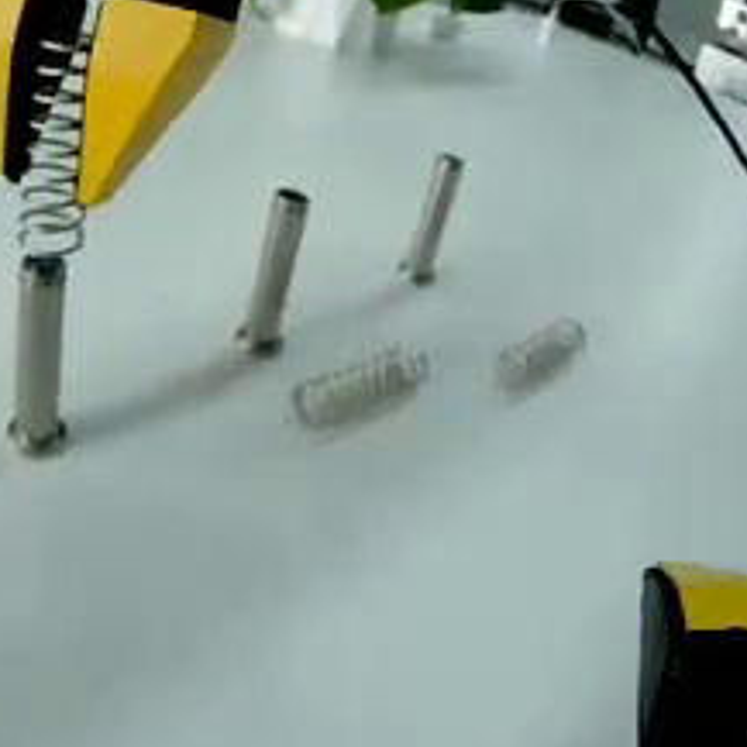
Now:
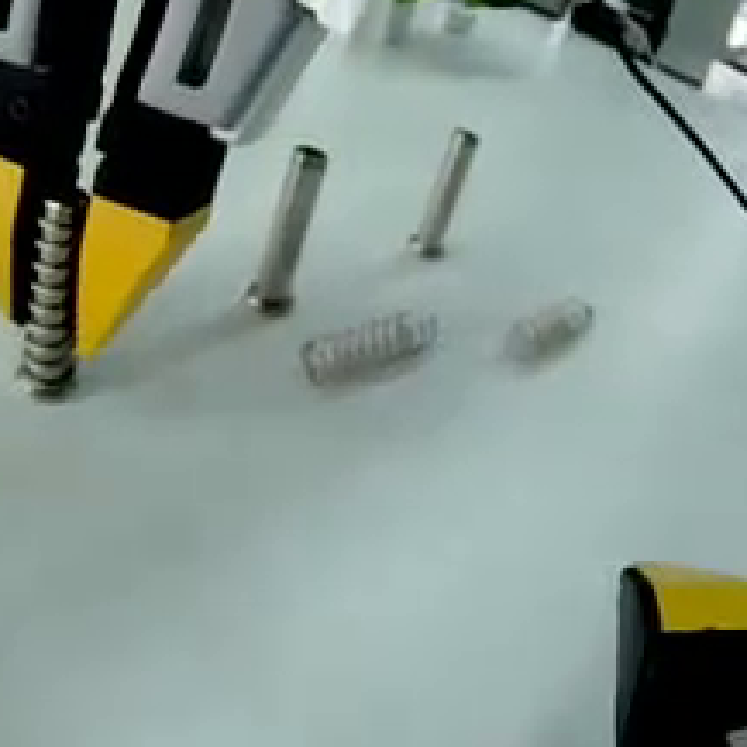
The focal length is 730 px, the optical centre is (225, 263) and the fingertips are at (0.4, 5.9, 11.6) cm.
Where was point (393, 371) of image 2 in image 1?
[385, 407]
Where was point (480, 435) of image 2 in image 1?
[477, 461]
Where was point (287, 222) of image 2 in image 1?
[271, 267]
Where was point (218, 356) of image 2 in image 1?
[210, 405]
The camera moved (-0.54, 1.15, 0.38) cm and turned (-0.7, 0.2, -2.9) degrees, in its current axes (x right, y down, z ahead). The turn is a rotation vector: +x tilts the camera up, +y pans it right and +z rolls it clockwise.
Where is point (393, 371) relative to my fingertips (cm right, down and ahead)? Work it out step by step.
Same point in image 1: (385, 407)
Lens distortion: small
With the camera's turn undone = (385, 407) rotated by (0.7, -0.2, 2.9) degrees = (375, 405)
Shift in y = 405 − 371 = 34 px
Pixels from centre = 405 − 263 = 142 px
Depth = (focal length × move down − pixels from centre × move ahead) / shift = (730 × 1.15 − 142 × 0.38) / 34 = (839.5 − 53.96) / 34 = 785.54 / 34 = 23.1 cm
Right of the camera ≈ 5.5 cm
Down from the camera ≈ 3.5 cm
Offset = (right, down, depth) − fingertips = (5.5, 3.5, 23.1) − (0.4, 5.9, 11.6) = (5.1, -2.4, 11.5) cm
Would closing now pinch that exact spot? no
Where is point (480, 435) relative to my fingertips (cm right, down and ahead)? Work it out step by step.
Same point in image 1: (477, 461)
Lens distortion: too large to triangulate
Depth by eye ≈ 21.9 cm
Right of the camera ≈ 8.1 cm
Down from the camera ≈ 5.5 cm
Offset = (right, down, depth) − fingertips = (8.1, 5.5, 21.9) − (0.4, 5.9, 11.6) = (7.7, -0.4, 10.3) cm
Would closing now pinch that exact spot? no
